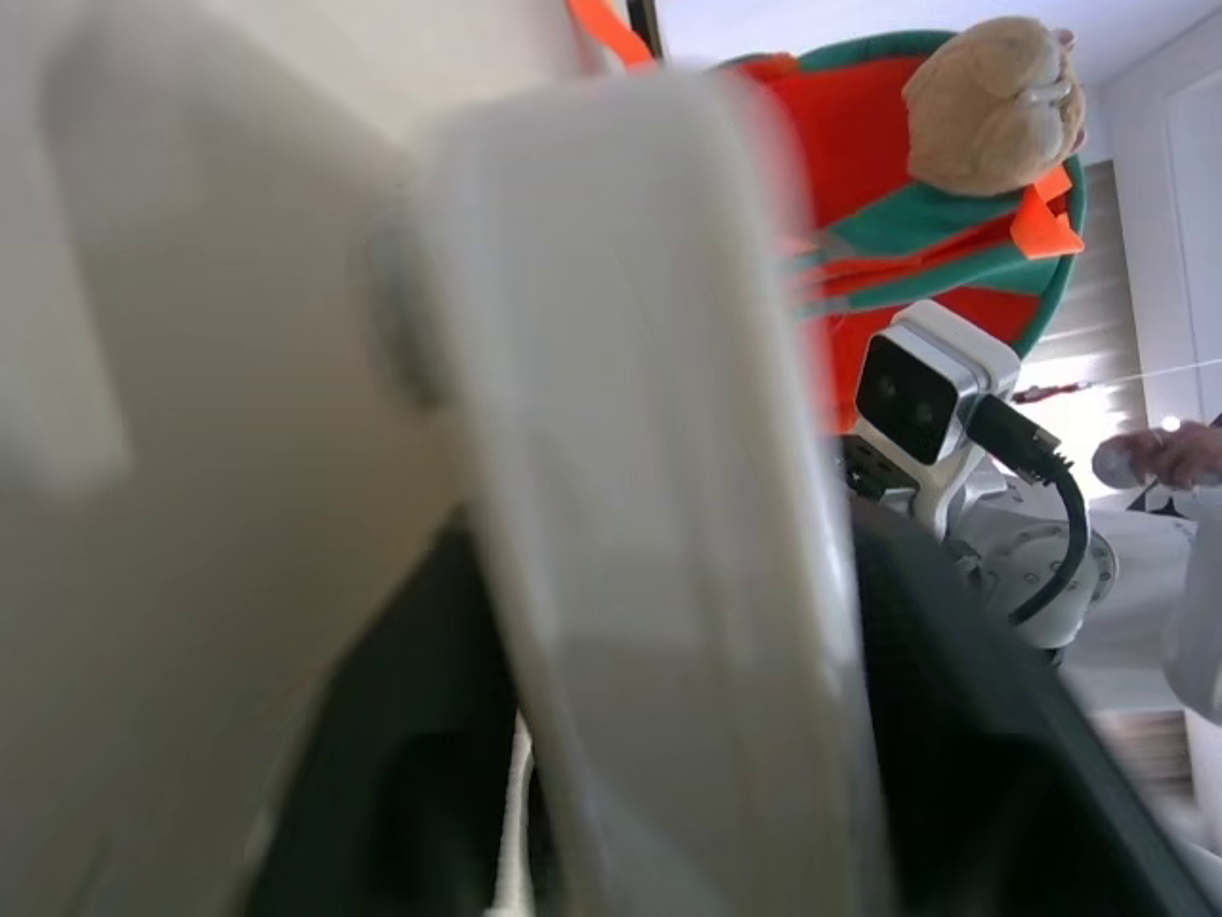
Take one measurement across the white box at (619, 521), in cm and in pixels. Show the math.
Real size ≈ 3.0 cm
Edge pixels: (482, 548), (836, 479)
Size in pixels = √((836 - 482)² + (548 - 479)²) = 361 px
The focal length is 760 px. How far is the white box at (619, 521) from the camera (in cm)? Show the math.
Distance = focal length × real size / size in pixels = 760 × 3.0 / 361 = 6.3 cm
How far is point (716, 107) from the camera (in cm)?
6.3
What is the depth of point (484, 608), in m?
0.069
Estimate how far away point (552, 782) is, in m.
0.065
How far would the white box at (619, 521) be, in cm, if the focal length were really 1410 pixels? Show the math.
Distance = focal length × real size / size in pixels = 1410 × 3.0 / 361 = 11.7 cm
